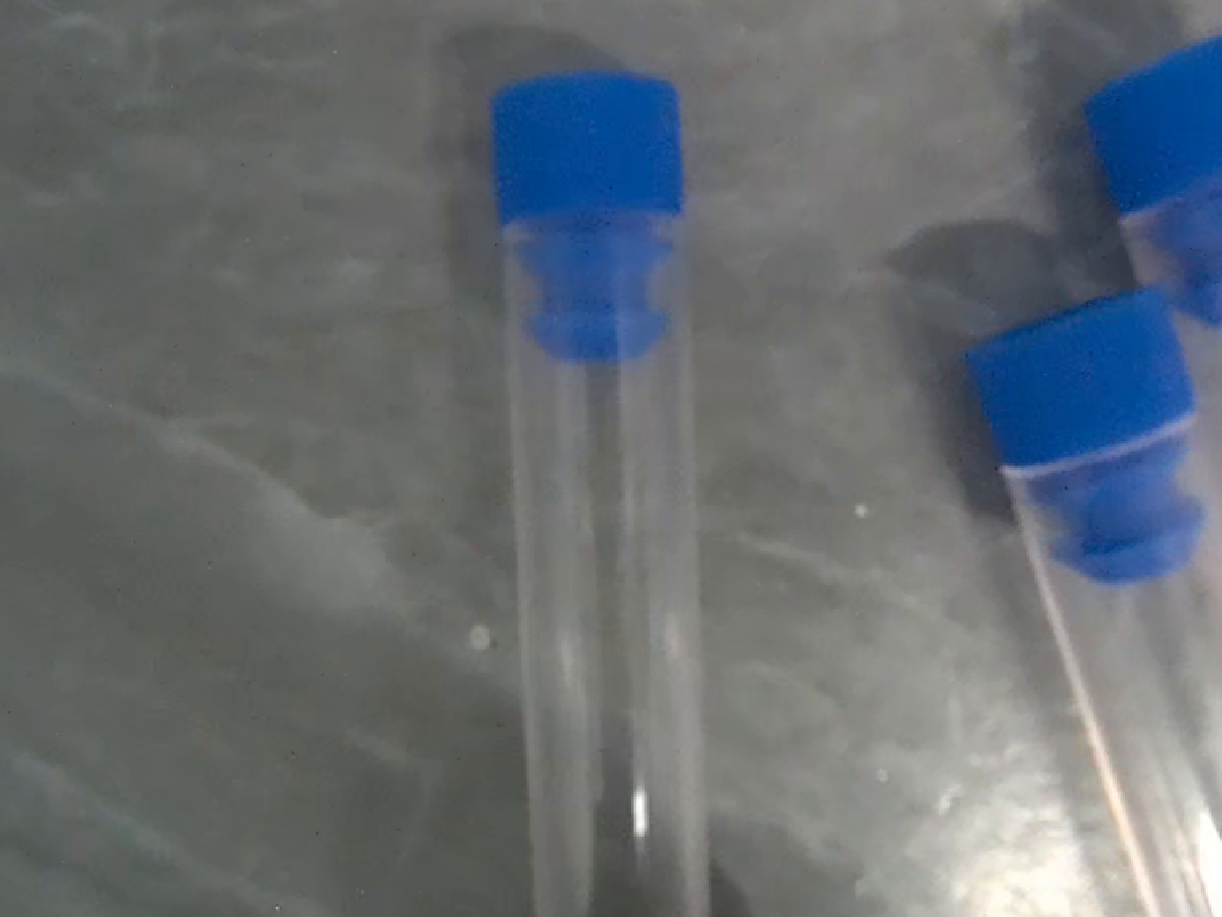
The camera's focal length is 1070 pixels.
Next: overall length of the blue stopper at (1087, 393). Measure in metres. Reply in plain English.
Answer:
The length of the blue stopper at (1087, 393) is about 0.021 m.
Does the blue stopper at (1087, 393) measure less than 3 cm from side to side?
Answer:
yes
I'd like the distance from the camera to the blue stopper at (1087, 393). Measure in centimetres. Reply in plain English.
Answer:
From the lens, the blue stopper at (1087, 393) is about 8.1 cm away.
